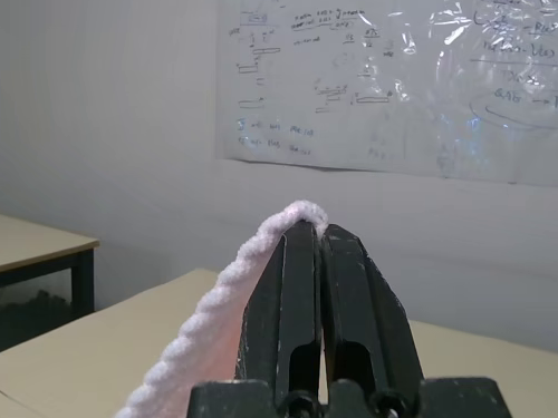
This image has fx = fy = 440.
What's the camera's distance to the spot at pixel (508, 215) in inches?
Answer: 44.6in
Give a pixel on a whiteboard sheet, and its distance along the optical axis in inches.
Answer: (421, 40), 45.2in
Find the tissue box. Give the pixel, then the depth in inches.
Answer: I don't see the tissue box anywhere in the frame.
